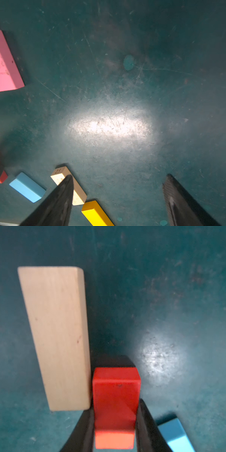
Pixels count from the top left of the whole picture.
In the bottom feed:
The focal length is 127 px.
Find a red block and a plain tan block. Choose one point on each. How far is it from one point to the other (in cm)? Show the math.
Red block: at (116, 397), depth ≈ 7.5 cm
Plain tan block: at (57, 337), depth ≈ 6.0 cm
Difference in the image plane ≈ 4.4 cm
Depth difference = 7.5 - 6.0 = 1.5 cm
Distance = sqrt(difference in the image plane^2 + depth difference^2) = sqrt(4.4^2 + 1.5^2) = 4.6 cm
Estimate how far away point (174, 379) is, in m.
0.086
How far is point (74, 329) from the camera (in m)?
0.060
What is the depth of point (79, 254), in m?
0.061
